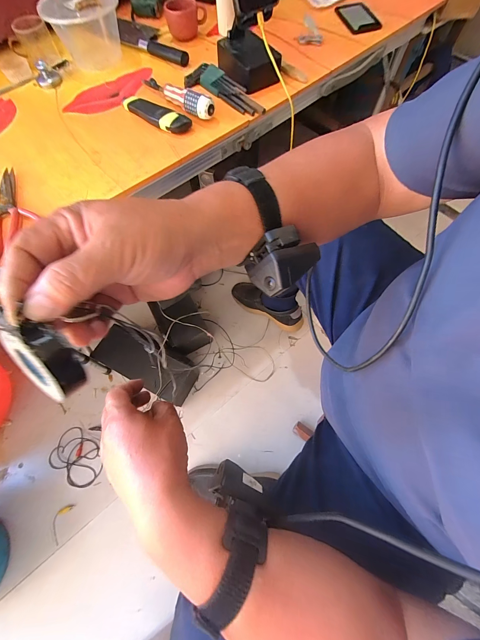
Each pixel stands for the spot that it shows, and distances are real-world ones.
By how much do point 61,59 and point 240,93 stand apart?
403 millimetres

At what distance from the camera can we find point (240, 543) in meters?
0.195

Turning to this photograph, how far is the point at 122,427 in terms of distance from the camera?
23.5 centimetres

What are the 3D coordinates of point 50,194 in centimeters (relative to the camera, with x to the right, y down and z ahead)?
(-29.2, -19.2, 39.1)

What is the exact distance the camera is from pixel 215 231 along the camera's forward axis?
0.193m

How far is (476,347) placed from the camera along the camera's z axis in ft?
0.540

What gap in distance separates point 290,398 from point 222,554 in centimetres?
62.8

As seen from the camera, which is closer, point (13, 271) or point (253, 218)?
point (13, 271)

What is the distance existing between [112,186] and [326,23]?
0.588 meters

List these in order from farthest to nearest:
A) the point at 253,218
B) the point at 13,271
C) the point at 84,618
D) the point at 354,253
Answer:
the point at 84,618
the point at 354,253
the point at 253,218
the point at 13,271

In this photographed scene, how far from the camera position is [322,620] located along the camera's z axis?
174 millimetres

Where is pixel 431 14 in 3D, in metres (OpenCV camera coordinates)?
(0.408, -0.656, 0.578)

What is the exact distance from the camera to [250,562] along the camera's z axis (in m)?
0.189

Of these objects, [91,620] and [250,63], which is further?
[91,620]

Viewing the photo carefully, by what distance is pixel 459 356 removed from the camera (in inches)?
6.78

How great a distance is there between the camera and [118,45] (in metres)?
0.543

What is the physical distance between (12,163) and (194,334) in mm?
514

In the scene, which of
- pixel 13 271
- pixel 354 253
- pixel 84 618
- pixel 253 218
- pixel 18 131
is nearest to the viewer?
pixel 13 271

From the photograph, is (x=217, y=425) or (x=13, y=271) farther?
(x=217, y=425)

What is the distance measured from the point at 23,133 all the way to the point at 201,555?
66.5 centimetres

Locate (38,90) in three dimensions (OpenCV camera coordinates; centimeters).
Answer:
(-39.7, -44.9, 50.2)

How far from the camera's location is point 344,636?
0.169 meters

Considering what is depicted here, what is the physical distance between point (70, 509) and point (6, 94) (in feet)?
3.125
